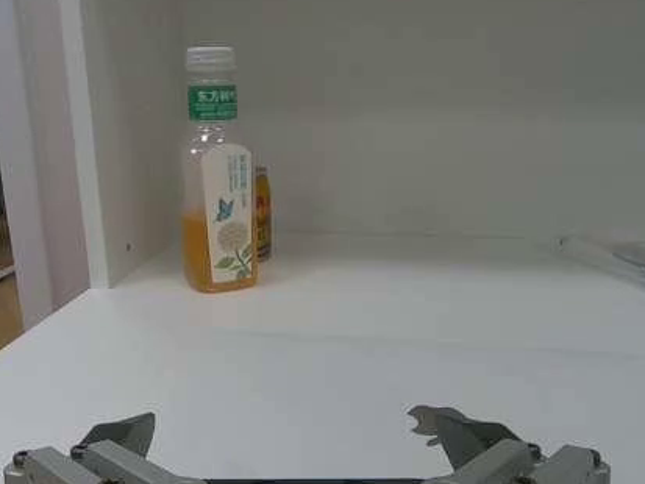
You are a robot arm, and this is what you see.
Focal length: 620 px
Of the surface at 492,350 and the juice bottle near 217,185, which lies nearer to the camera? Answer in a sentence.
From the camera's viewpoint, the closer of the surface at 492,350 and the juice bottle near 217,185 is the surface at 492,350.
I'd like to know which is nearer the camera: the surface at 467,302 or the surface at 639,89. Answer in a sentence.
Comparing the surface at 467,302 and the surface at 639,89, the smaller distance from the camera belongs to the surface at 467,302.
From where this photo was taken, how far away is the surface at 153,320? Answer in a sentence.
The distance between the lens and the surface at 153,320 is 47.1 centimeters.
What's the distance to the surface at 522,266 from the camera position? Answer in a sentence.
From the look of it, the surface at 522,266 is 62.2 centimeters from the camera.
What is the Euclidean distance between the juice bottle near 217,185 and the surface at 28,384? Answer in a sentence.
The distance of the juice bottle near 217,185 from the surface at 28,384 is about 22.2 centimeters.
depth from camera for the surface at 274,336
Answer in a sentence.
From the lens, the surface at 274,336 is about 43.2 centimeters away.
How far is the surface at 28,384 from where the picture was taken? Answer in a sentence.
The surface at 28,384 is at a depth of 36.1 centimeters.
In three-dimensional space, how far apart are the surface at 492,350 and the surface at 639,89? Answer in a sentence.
The segment joining the surface at 492,350 and the surface at 639,89 has a length of 40.9 centimeters.
